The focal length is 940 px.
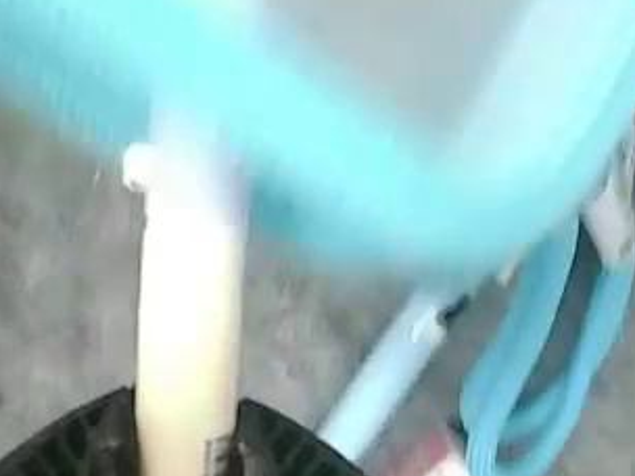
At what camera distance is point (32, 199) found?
0.193 metres

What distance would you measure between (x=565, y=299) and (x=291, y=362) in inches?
2.42

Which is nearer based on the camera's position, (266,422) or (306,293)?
(266,422)

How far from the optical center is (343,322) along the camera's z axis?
208 mm

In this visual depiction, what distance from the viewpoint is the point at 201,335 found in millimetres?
116

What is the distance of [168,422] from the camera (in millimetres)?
118

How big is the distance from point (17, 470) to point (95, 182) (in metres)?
0.094

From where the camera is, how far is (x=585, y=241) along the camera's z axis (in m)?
0.205

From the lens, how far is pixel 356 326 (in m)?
0.208

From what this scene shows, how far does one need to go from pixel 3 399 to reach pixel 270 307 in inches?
2.54

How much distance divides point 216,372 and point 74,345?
96mm

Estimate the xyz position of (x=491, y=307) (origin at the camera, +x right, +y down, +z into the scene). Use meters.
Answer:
(0.038, 0.015, 0.209)

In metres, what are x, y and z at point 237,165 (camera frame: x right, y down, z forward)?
(-0.010, -0.009, 0.114)

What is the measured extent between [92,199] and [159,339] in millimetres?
85

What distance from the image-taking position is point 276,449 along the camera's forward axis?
0.397 ft

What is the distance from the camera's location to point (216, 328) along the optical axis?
11.7cm

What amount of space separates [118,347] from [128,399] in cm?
8.4

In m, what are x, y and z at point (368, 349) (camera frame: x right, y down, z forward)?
(0.011, 0.025, 0.210)

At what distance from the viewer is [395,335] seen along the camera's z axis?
20.8 centimetres
